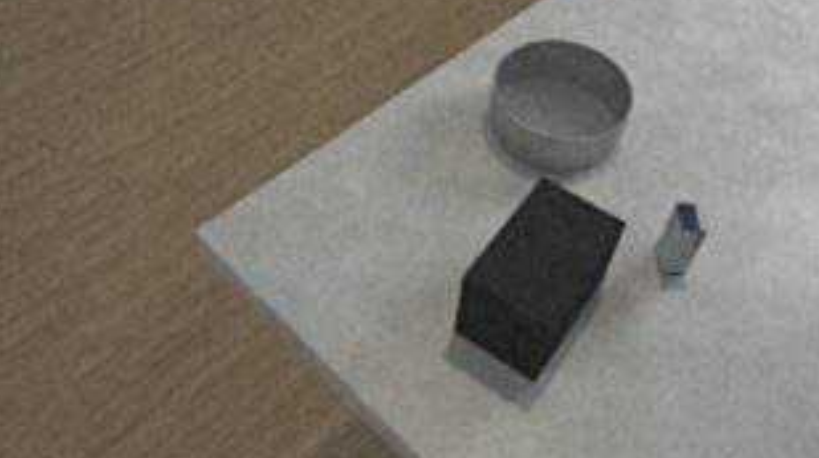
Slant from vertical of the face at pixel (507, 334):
0°
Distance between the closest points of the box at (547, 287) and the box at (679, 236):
1.7 inches
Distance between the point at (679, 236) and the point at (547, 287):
4.8 inches
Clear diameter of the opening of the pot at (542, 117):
4.4 inches
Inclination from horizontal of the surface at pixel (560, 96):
0°
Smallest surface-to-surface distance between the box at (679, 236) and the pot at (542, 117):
3.3 inches
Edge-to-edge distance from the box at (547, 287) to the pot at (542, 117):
2.5 inches
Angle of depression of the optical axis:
55°
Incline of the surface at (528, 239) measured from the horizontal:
0°
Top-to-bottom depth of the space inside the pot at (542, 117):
1.6 inches
